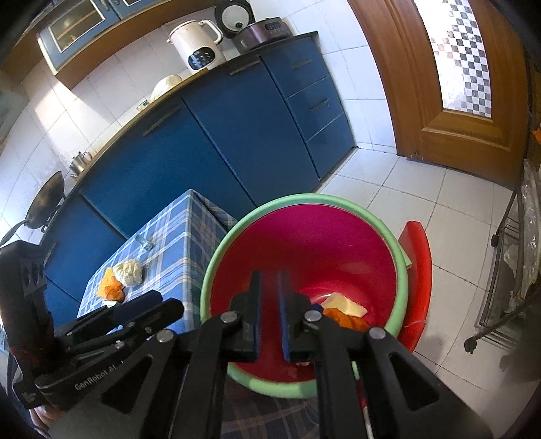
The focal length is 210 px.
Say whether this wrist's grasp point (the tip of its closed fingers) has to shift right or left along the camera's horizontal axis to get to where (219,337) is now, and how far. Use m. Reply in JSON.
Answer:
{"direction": "left", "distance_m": 0.019}

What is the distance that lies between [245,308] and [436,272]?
2.497 feet

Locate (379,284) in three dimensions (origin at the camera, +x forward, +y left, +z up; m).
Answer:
(0.274, -0.168, -0.093)

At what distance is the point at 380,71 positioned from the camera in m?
0.64

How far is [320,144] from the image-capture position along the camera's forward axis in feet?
3.29

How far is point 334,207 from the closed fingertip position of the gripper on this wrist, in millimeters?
169

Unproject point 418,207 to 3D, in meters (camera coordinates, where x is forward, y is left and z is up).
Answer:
(0.738, -0.653, 0.071)

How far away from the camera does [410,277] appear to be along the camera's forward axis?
198mm

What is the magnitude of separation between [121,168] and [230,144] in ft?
1.34

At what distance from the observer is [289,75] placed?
0.76 m

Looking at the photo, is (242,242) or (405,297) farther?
(242,242)

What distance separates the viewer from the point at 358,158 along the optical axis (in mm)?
1135

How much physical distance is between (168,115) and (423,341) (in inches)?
42.87

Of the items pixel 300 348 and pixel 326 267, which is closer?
pixel 300 348

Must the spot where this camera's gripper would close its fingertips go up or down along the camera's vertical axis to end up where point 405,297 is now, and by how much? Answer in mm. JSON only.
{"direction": "down", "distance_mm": 28}

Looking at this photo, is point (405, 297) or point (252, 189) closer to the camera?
point (405, 297)

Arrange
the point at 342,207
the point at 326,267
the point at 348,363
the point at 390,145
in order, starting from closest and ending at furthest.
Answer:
1. the point at 348,363
2. the point at 342,207
3. the point at 326,267
4. the point at 390,145

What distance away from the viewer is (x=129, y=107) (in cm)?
80.3

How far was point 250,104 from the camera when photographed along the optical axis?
0.72m

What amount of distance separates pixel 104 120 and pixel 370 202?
56.75 inches

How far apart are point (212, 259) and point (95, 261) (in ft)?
2.07

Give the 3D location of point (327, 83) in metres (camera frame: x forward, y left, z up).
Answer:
(0.894, -0.310, 0.746)

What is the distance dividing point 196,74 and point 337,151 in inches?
33.93

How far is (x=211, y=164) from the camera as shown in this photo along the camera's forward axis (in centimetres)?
72.1

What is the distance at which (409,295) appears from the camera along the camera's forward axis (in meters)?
0.18

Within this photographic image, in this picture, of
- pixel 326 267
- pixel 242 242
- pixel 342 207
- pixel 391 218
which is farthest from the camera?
pixel 391 218

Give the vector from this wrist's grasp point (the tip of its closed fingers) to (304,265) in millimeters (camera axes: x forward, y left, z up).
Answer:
(243, -63, -42)
